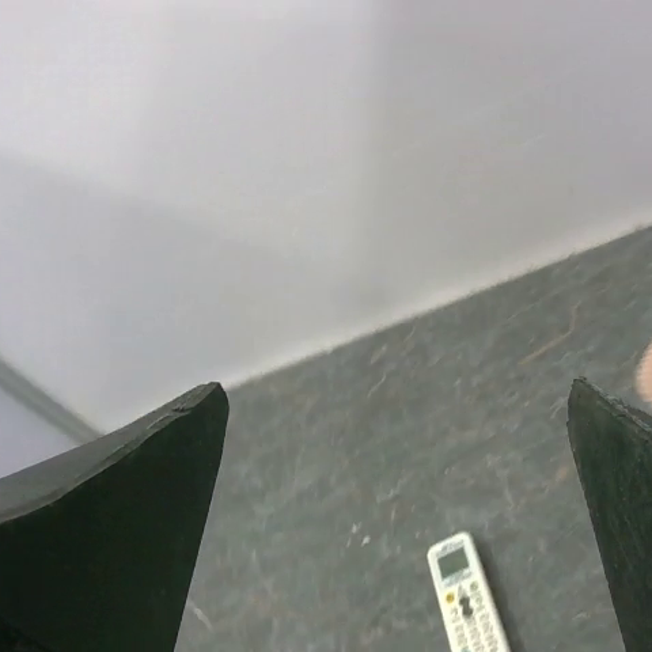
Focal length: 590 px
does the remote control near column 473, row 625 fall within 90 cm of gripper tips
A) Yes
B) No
A)

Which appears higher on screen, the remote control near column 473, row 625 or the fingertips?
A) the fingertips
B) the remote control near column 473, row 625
A)

